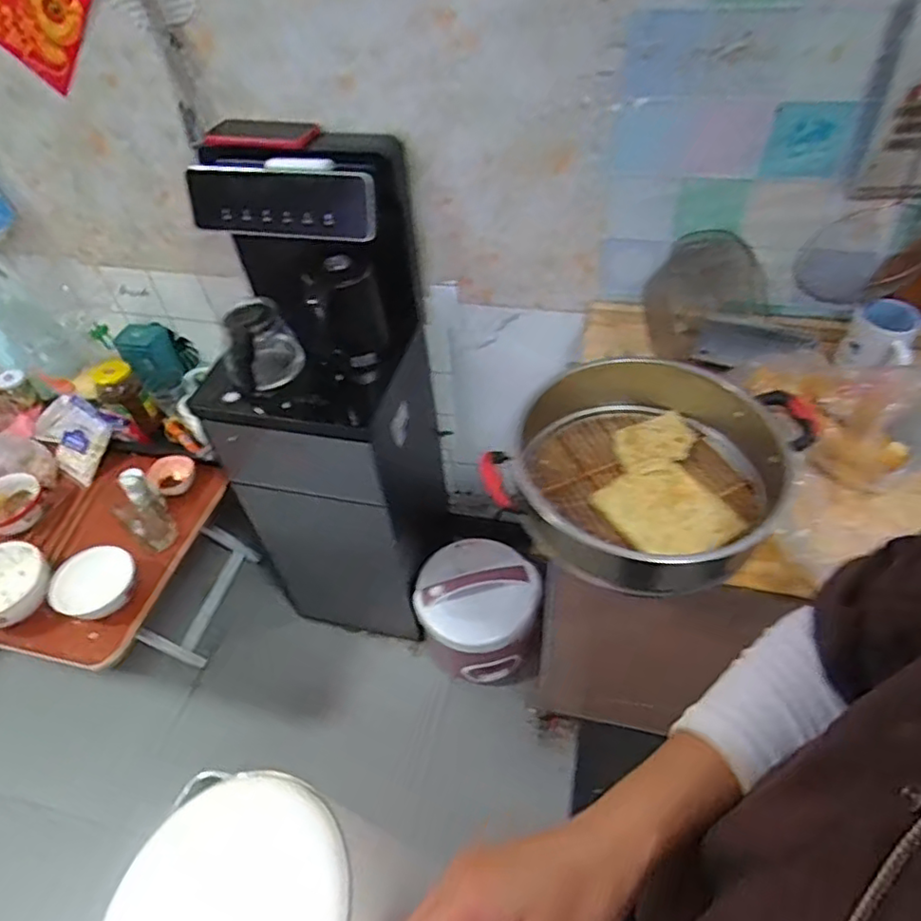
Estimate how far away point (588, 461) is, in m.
0.697
